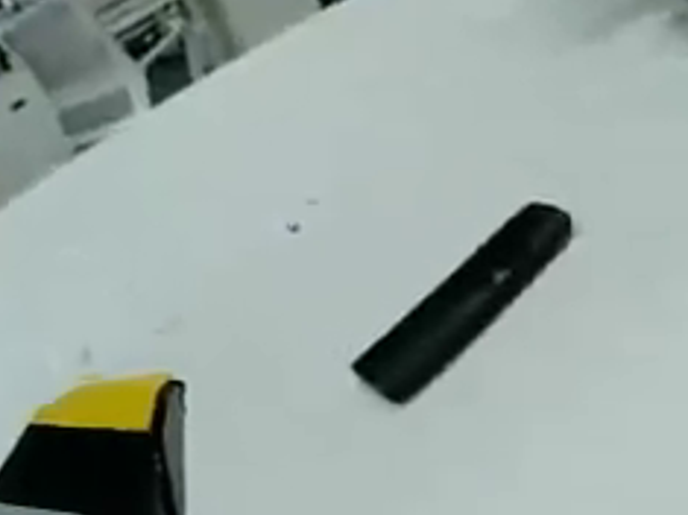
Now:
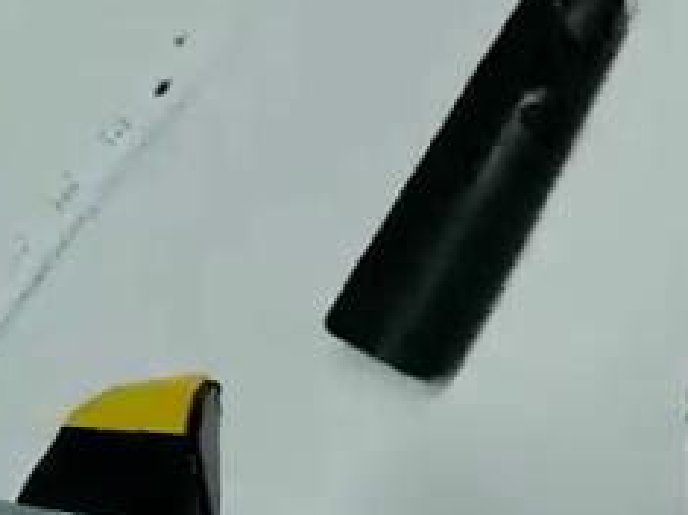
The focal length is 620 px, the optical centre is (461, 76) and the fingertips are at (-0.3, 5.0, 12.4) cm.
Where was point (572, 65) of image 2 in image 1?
[526, 263]
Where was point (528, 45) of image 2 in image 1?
[507, 244]
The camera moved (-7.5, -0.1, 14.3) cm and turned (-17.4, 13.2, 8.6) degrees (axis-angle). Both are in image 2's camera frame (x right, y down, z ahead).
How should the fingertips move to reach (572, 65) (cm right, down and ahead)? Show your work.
In image 1: (526, 263)
Lens distortion: small
With the camera's turn undone = (526, 263) rotated by (17.4, -13.2, -8.6) degrees = (395, 69)
Parallax in x = 395 - 572 = -177 px
Pixels from centre = 395 - 461 = -66 px
Depth = (focal length × move right - pixels from centre × move ahead) / parallax = (620 × (-7.5) - (-66) × 14.3) / (-177) = (-4650 - (-943.8)) / (-177) = -3706.2 / (-177) = 20.9 cm
Right of the camera = (x - centre x) × depth / focal length = (572 - 461) × 20.9 / 620 = 3.7 cm
Down from the camera = (y - centre y) × depth / focal length = (65 - 76) × 20.9 / 620 = -0.4 cm
Offset = (right, down, depth) - fingertips = (3.7, -0.4, 20.9) - (-0.3, 5.0, 12.4) = (4.0, -5.4, 8.5) cm
Between the fingers? no
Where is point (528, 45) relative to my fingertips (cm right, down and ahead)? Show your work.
In image 1: (507, 244)
Lens distortion: small
With the camera's turn undone = (507, 244) rotated by (17.4, -13.2, -8.6) degrees = (374, 54)
Parallax in x = 374 - 528 = -154 px
Pixels from centre = 374 - 461 = -87 px
Depth = (focal length × move right - pixels from centre × move ahead) / parallax = (620 × (-7.5) - (-87) × 14.3) / (-154) = (-4650 - (-1244.1)) / (-154) = -3405.9 / (-154) = 22.1 cm
Right of the camera = (x - centre x) × depth / focal length = (528 - 461) × 22.1 / 620 = 2.4 cm
Down from the camera = (y - centre y) × depth / focal length = (45 - 76) × 22.1 / 620 = -1.1 cm
Offset = (right, down, depth) - fingertips = (2.4, -1.1, 22.1) - (-0.3, 5.0, 12.4) = (2.7, -6.1, 9.7) cm
Between the fingers? no
